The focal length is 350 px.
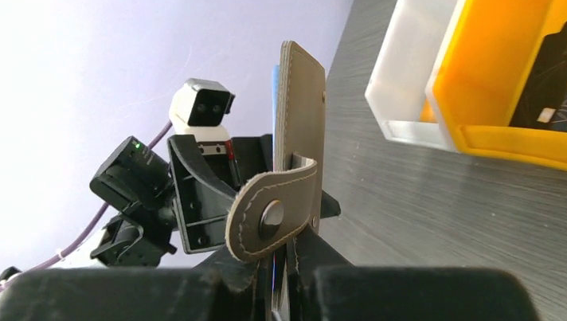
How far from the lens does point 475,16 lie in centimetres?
28.3

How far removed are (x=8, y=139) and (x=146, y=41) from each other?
343mm

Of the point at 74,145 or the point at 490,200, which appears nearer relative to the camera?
the point at 490,200

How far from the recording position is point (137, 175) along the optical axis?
354mm

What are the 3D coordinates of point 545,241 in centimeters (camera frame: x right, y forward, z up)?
(19.1, 24.4, -5.9)

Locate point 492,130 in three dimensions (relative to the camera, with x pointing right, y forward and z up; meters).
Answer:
(0.161, 0.262, 0.023)

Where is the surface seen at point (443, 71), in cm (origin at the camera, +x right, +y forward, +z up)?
(13.4, 28.6, 7.4)

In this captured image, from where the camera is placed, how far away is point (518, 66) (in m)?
0.299

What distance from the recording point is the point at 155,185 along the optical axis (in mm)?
363

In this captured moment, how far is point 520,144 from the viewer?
0.243m

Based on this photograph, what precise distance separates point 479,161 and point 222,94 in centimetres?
25.7

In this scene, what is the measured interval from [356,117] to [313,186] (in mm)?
497

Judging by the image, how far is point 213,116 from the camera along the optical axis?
1.158 ft

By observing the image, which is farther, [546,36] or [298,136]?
[546,36]

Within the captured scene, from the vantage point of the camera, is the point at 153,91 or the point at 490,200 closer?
the point at 490,200

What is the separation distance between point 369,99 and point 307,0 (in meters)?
0.505

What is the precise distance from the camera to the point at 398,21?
0.394 m

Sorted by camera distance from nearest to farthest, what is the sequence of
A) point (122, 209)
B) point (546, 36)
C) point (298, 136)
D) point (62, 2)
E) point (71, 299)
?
point (71, 299)
point (298, 136)
point (546, 36)
point (122, 209)
point (62, 2)

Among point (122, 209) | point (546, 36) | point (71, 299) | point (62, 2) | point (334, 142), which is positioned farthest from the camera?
point (62, 2)

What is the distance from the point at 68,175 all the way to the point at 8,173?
11.0 centimetres

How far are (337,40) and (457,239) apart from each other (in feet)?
2.098

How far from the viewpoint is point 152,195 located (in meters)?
0.362

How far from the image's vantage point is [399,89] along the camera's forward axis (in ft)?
1.342
